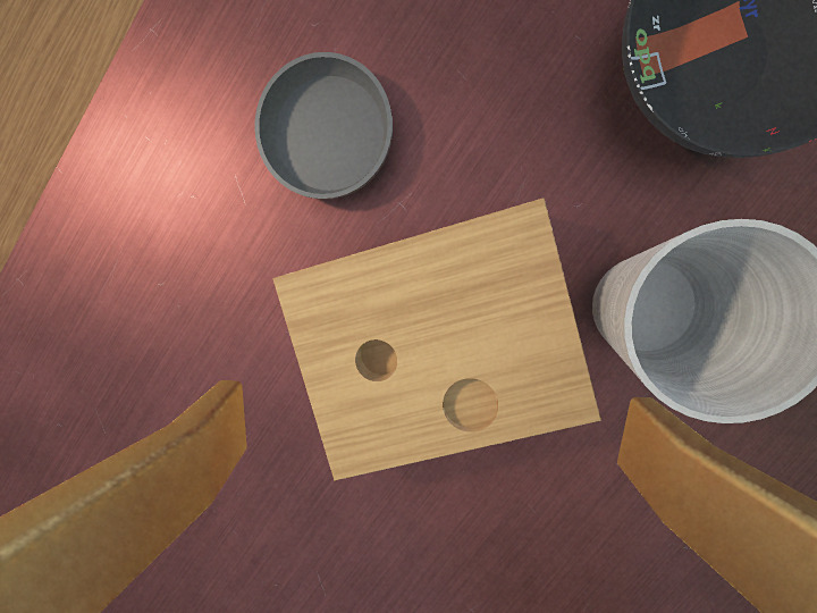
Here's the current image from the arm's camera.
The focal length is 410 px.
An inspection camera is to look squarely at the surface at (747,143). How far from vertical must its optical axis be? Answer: 43 degrees
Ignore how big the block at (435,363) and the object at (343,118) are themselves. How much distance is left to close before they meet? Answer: 3.8 centimeters
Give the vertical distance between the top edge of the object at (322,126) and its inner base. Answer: 1.4 centimeters
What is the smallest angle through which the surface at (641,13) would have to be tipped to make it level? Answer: 41 degrees
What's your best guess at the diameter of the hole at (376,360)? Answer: 2.4 centimeters
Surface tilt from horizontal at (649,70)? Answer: 28 degrees
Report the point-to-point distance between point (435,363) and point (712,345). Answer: 15.4 centimeters
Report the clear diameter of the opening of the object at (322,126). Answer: 7.9 centimeters
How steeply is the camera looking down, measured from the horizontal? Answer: 82 degrees
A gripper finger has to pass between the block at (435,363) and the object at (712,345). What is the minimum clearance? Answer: 1.5 centimeters
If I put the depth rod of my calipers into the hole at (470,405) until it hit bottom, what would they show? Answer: 0.6 centimeters
